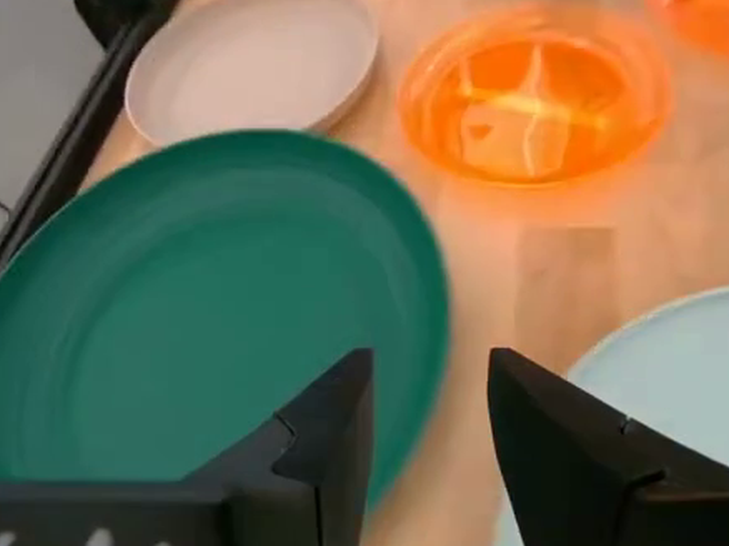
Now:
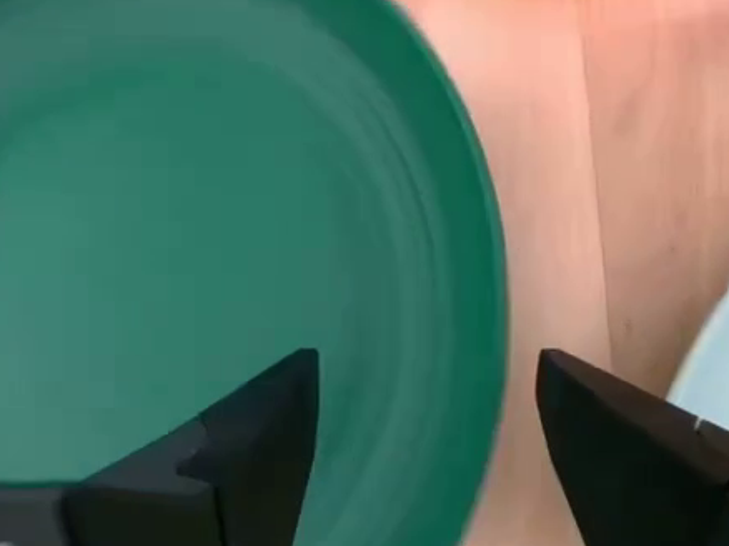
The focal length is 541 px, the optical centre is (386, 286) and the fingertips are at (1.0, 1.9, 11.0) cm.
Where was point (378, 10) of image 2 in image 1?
[402, 199]
